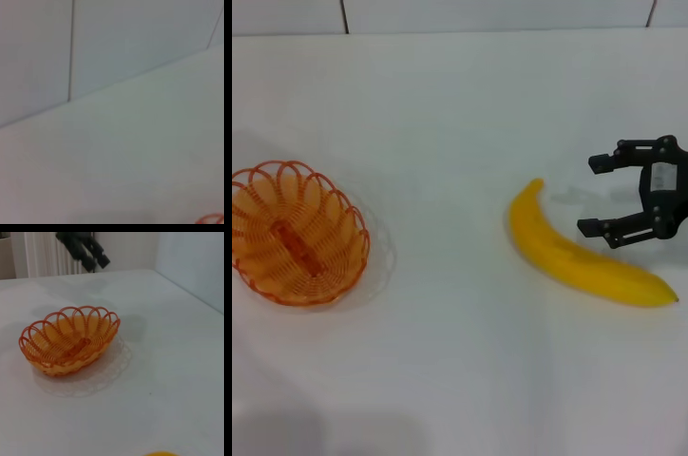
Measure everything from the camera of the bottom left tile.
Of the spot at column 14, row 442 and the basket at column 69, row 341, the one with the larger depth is the basket at column 69, row 341.
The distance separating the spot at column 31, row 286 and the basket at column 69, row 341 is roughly 11.8 inches.
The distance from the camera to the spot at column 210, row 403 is 14.4 inches.
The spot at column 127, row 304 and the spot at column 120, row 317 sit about 2.7 inches from each other.
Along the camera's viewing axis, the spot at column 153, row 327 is 21.2 inches out.
